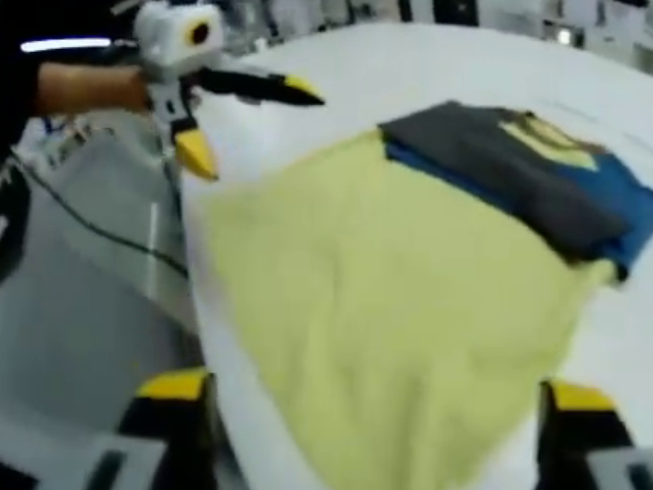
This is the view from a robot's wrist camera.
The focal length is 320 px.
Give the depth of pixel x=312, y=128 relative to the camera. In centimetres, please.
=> 47.2 cm
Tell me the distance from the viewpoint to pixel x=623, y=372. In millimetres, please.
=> 122 mm
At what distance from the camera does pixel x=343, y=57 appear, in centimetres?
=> 86.8 cm
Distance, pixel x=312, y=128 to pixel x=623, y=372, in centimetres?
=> 48.3 cm
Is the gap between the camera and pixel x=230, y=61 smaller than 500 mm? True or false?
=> true
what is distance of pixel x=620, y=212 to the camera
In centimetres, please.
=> 19.7 cm
